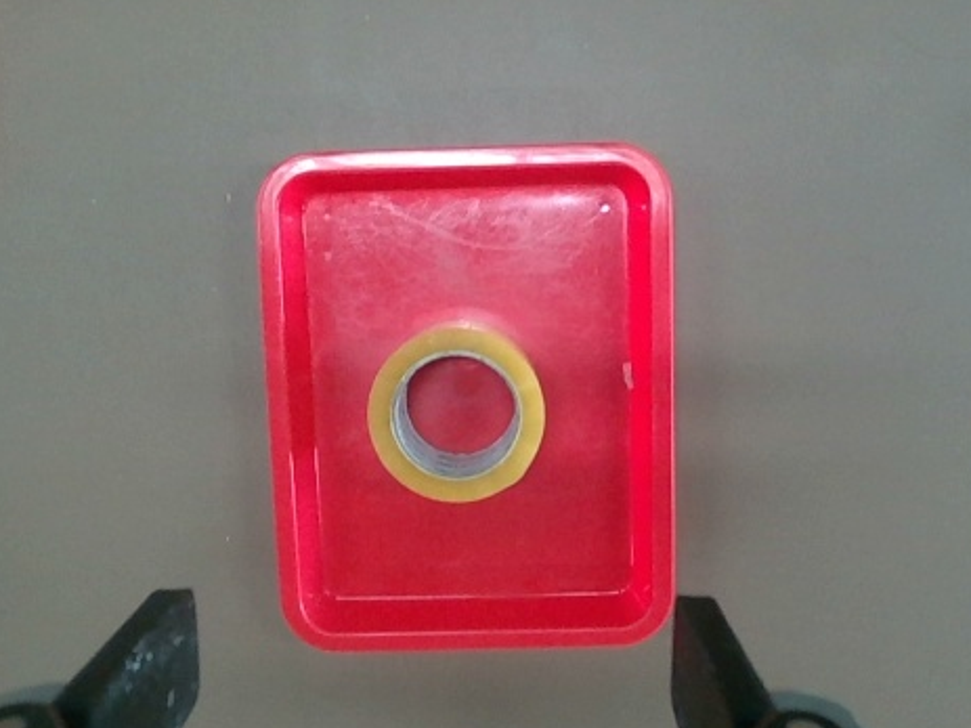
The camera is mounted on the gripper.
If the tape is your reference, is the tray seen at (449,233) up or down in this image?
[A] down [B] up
B
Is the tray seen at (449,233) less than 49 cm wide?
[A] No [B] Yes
B
